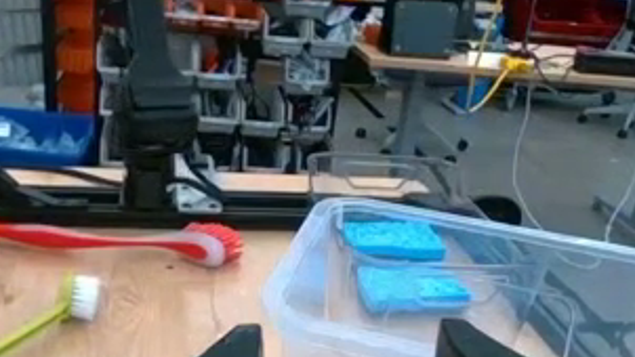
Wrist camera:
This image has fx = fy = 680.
Estimate how far from the lens the point at (278, 114) is. Answer: 245 cm
Estimate how far from the lens the point at (95, 116) is. Answer: 256 cm
Estimate how far from the lens the point at (89, 244) is. Answer: 68 cm
Estimate how far from the lens the point at (459, 133) is. Answer: 409 cm
